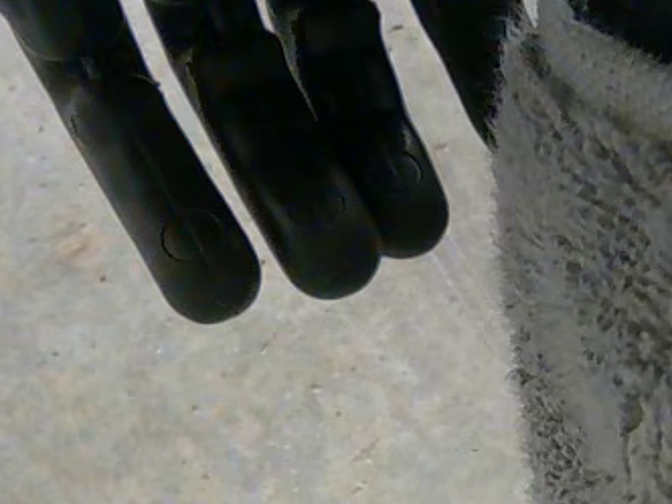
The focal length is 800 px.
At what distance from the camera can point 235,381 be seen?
63.7 centimetres

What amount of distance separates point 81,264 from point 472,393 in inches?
13.01

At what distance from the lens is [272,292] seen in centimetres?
65.2

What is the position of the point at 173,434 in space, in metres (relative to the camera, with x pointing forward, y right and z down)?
(0.623, -0.125, 0.142)

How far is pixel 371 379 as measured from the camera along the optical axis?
652 mm

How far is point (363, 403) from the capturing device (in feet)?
2.128

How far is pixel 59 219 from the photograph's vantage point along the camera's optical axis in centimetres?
63.8

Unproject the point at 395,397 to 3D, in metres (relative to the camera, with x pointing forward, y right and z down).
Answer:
(0.653, 0.050, 0.122)

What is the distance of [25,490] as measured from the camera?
0.602 metres

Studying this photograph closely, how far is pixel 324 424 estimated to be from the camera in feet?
2.103

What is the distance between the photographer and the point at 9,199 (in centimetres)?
63.5

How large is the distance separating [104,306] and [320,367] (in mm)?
174

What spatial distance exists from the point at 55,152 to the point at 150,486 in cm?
26.9

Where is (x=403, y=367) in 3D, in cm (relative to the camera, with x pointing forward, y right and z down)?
(65.8, 5.7, 9.7)

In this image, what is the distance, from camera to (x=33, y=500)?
60.2cm
